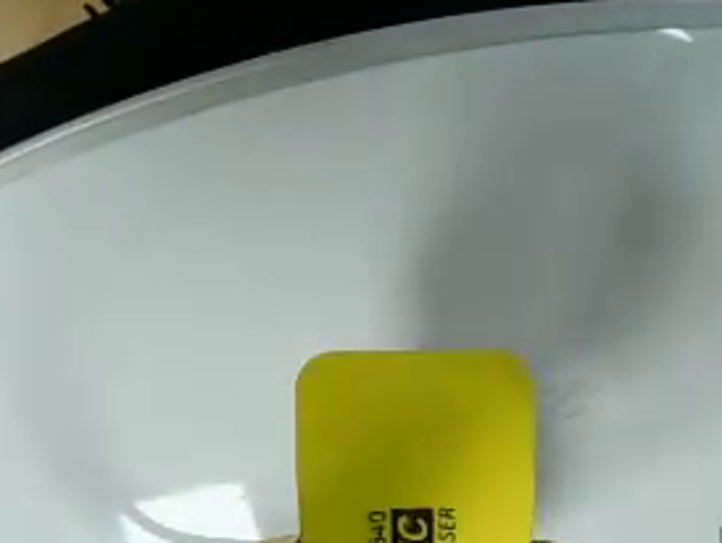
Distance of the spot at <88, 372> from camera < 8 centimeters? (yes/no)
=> No.
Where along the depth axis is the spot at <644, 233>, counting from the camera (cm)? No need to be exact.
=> 20 centimeters.
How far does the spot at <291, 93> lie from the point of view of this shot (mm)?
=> 208 millimeters.
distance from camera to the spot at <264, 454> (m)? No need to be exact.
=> 0.19 meters.
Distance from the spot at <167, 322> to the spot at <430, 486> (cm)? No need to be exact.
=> 14 centimeters.
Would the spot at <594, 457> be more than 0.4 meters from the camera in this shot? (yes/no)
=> No.
